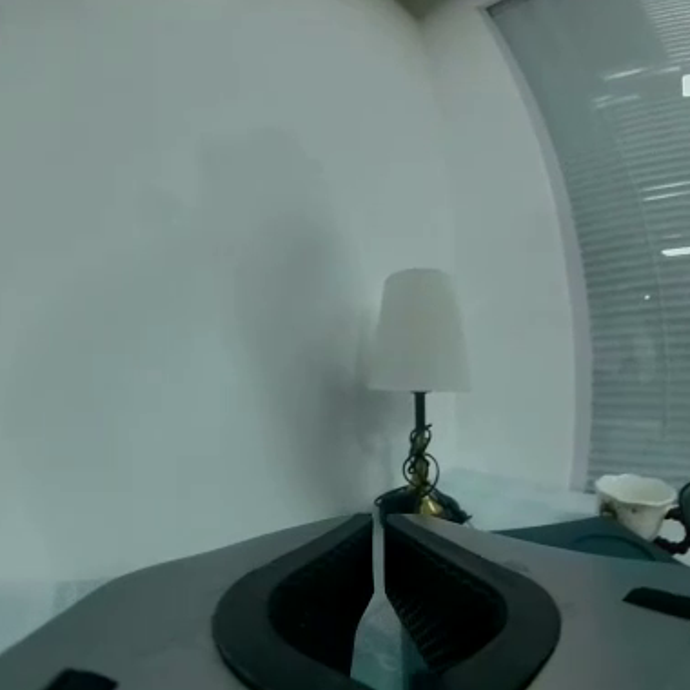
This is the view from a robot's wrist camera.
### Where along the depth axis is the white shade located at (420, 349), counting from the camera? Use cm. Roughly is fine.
35 centimetres.

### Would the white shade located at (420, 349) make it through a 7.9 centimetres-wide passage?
No.

